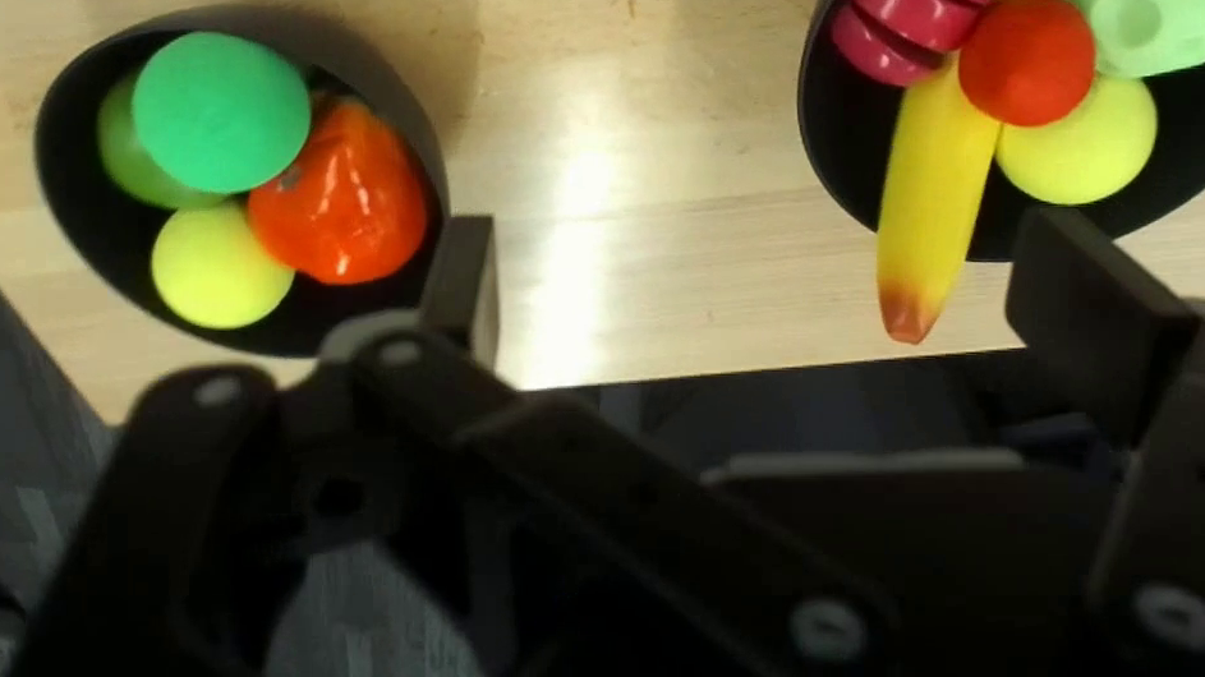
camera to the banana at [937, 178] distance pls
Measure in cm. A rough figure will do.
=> Around 34 centimetres
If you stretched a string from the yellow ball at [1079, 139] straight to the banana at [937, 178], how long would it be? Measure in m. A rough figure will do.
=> Around 0.05 metres
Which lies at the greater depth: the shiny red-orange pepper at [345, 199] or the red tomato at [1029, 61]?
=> The shiny red-orange pepper
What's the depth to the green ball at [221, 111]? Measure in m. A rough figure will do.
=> Around 0.33 metres
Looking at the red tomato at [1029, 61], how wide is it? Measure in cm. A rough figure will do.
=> Around 4 centimetres
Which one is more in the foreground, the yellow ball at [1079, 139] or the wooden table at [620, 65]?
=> The yellow ball
